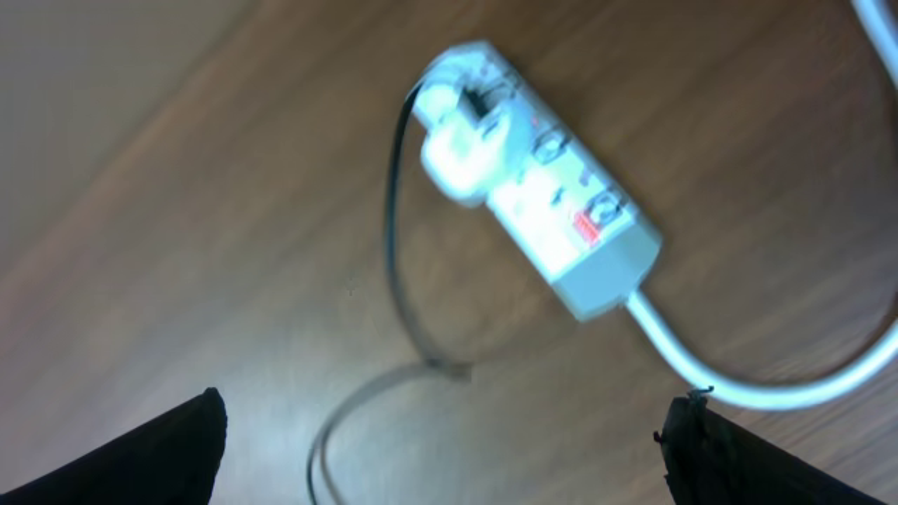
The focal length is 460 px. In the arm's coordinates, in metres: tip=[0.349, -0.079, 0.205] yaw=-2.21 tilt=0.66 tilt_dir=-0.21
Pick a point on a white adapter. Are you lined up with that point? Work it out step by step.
White adapter: pixel (507, 160)
Going straight down, the gripper lands at: (548, 356)
Error right in the image ≈ -0.016 m
Error up in the image ≈ 0.120 m
Image right, in the arm's axes = (cos(yaw), sin(yaw)) = (cos(-2.21), sin(-2.21)) = (-0.597, -0.803)
Image up, in the arm's axes = (-sin(yaw), cos(yaw)) = (0.803, -0.597)
Move = error right × image right + error up × image up = -0.016 × (-0.597, -0.803) + 0.120 × (0.803, -0.597) = (0.106, -0.059) m
Target = tip + move = (0.349, -0.079) + (0.106, -0.059) = (0.455, -0.138) m
Length of the move = √(0.106² + (-0.059)²) = 0.121 m
Lined up (within 0.02 m)? 0.121 ≥ 0.02, so no
